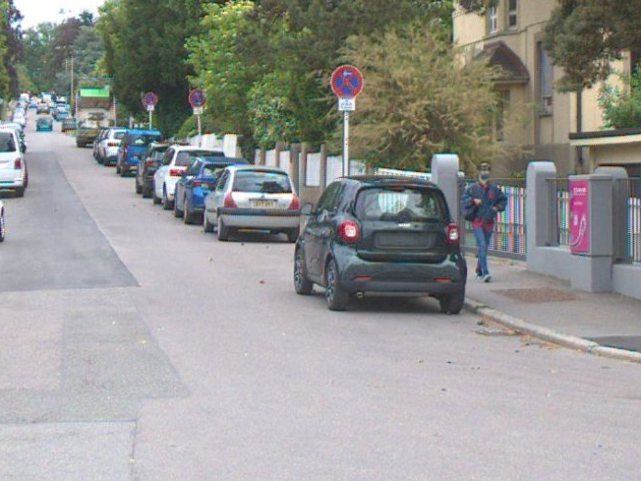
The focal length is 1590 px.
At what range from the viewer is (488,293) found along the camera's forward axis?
20.8 m

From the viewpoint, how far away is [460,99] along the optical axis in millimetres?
34395

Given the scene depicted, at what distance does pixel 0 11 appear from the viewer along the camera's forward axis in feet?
224

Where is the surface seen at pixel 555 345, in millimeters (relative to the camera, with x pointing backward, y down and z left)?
(-16314, 1015, -2407)

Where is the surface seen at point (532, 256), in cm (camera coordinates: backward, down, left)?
(-2368, 22, -315)

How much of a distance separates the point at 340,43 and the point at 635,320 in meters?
20.0

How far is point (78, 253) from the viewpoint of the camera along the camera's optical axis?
27736 millimetres

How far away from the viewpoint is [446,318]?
18.8 m

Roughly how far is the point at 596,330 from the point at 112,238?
636 inches

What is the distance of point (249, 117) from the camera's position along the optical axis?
51.4 meters

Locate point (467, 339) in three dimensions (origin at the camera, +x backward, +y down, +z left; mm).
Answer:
(-16702, 984, -1536)

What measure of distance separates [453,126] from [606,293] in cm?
1479

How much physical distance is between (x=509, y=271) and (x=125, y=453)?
15.5m

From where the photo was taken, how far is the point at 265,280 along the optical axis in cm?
2237

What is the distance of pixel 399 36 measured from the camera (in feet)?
118

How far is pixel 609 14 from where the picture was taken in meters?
17.4

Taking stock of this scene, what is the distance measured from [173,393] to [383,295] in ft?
24.3

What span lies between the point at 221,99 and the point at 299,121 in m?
10.8
